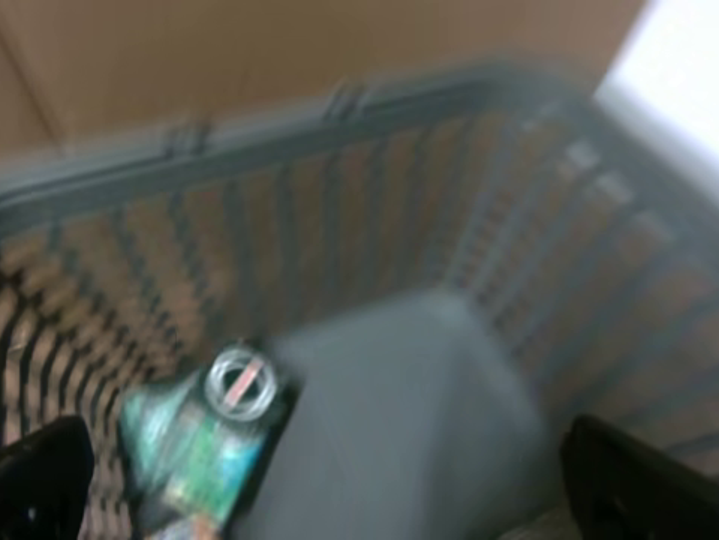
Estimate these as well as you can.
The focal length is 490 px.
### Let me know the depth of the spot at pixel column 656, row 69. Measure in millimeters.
593

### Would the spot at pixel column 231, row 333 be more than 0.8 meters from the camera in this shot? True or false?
false

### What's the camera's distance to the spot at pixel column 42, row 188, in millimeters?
264

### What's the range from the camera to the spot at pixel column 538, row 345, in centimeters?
44.7

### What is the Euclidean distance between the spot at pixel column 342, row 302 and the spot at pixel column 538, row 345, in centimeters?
18.3

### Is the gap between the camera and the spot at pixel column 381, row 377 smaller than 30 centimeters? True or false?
false

